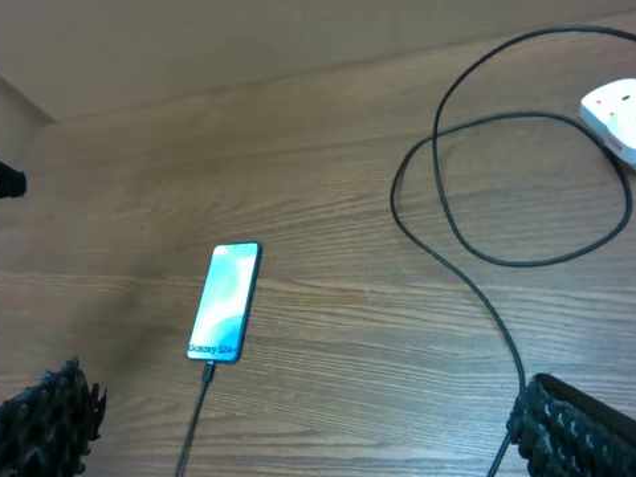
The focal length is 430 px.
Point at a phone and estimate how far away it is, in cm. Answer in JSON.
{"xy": [216, 343], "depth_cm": 52.2}
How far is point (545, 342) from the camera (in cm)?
39.4
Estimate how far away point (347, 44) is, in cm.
65.9
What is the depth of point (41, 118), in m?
0.988
